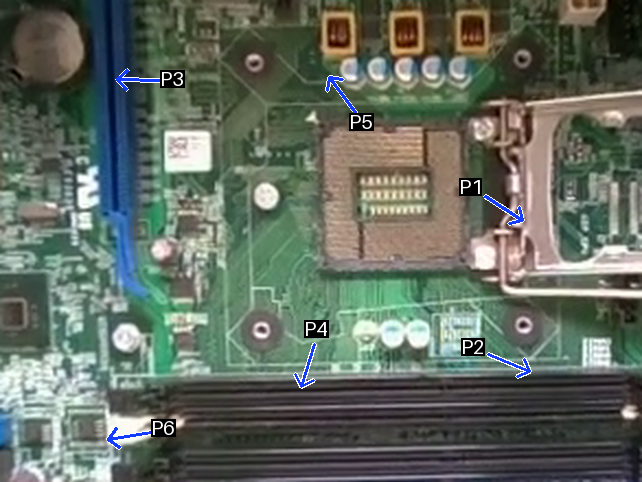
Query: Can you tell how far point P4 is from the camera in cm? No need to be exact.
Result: 24 cm
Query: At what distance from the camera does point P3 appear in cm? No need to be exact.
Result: 24 cm
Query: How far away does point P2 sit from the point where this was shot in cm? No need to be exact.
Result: 24 cm
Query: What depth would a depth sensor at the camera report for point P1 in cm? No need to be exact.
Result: 24 cm
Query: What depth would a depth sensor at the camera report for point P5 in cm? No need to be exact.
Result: 25 cm
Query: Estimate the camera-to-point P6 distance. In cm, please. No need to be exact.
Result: 23 cm
